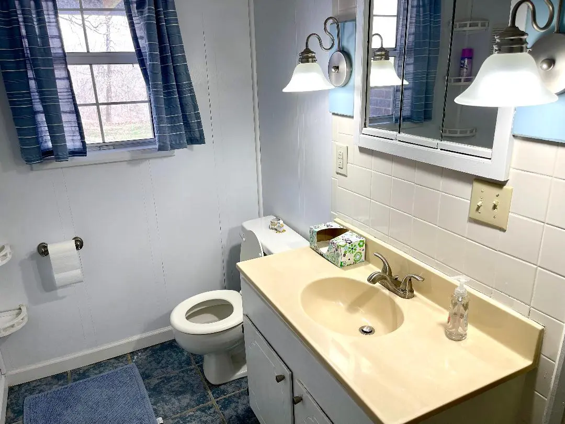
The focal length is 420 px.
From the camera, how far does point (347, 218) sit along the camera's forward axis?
1777 millimetres

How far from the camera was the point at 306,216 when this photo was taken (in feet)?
6.99

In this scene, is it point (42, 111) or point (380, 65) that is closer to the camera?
point (380, 65)

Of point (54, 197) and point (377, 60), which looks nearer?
point (377, 60)

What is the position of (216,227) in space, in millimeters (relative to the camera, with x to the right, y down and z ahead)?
(-408, 99, 2592)

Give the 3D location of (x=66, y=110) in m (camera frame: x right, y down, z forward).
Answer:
(-1.05, -0.49, 2.03)

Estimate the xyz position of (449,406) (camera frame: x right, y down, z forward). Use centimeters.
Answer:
(39, 45, 97)

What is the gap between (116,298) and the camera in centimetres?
243

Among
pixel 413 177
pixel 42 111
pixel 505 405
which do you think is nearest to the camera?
pixel 505 405

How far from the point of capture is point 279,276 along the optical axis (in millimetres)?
1562

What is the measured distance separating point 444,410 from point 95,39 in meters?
2.23

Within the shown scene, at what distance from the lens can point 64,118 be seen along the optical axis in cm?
203

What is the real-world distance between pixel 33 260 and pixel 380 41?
1985 mm

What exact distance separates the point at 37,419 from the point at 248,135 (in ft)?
6.02

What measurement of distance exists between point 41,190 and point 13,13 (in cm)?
81

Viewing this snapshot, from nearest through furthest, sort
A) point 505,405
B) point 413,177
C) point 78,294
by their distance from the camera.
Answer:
point 505,405
point 413,177
point 78,294

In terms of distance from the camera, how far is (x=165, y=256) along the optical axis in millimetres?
2492

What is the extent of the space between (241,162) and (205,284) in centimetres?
82

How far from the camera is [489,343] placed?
117 cm

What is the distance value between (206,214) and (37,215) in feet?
2.93

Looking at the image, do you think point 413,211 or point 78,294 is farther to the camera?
point 78,294

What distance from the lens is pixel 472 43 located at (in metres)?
1.12

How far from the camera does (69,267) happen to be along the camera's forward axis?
219 cm
